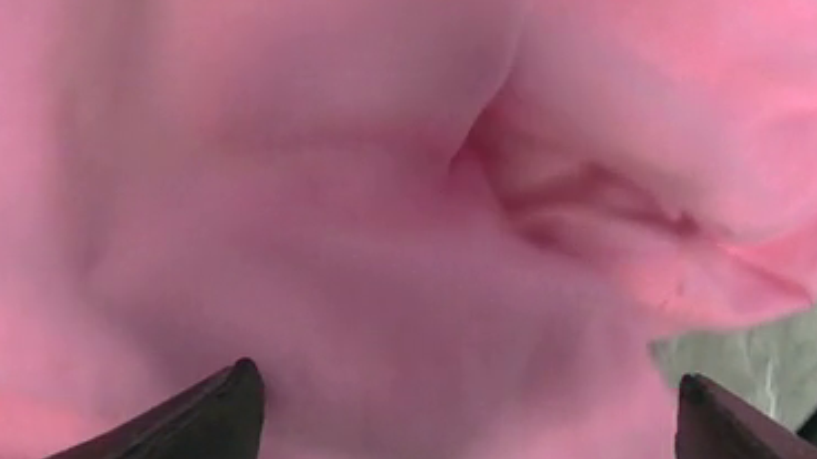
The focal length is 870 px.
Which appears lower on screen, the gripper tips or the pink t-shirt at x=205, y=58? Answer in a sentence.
In the image, the gripper tips appear lower than the pink t-shirt at x=205, y=58.
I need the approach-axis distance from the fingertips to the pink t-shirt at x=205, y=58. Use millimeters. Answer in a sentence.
Along where the gripper points, the separation between its tips and the pink t-shirt at x=205, y=58 is 40 mm.
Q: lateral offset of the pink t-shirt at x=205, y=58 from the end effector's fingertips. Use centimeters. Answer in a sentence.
The off-center distance of the pink t-shirt at x=205, y=58 from the gripper centerline is 4.4 cm to the left.
